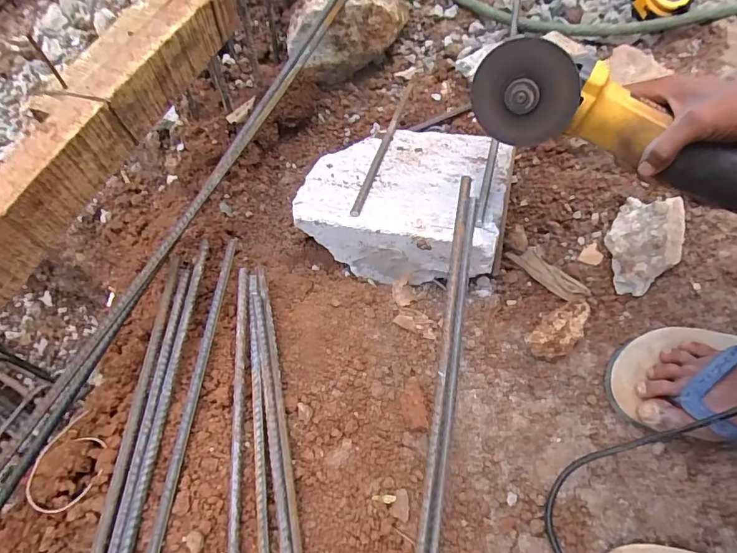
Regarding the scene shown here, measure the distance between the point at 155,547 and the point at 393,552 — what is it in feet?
0.67

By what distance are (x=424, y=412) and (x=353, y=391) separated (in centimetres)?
7.7

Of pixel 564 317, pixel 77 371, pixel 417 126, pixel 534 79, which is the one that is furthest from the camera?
pixel 417 126

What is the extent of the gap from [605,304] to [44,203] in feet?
1.96

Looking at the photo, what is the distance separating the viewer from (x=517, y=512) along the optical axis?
0.45m

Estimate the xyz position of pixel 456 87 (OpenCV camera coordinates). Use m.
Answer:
(0.141, -0.304, 0.741)

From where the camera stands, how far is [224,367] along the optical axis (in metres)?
0.48

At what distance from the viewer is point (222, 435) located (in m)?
0.44

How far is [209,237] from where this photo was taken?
59.8 centimetres

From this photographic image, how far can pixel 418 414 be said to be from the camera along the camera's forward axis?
0.45 metres

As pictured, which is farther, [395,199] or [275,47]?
[275,47]

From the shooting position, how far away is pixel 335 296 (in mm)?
549

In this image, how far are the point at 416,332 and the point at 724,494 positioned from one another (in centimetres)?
33.4

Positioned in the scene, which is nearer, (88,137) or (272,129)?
(88,137)

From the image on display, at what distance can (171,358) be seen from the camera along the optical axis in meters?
0.47

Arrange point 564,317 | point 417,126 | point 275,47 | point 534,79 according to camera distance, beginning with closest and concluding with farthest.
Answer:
point 534,79 < point 564,317 < point 417,126 < point 275,47

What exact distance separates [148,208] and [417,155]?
0.55 metres

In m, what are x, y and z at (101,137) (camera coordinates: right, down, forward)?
(-0.252, -0.131, 0.435)

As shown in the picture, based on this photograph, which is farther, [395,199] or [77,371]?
[395,199]

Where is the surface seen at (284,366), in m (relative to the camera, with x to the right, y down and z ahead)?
(-0.089, 0.095, 0.485)

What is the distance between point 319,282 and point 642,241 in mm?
396

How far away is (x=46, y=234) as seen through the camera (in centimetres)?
41.3

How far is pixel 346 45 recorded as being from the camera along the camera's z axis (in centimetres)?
72.6
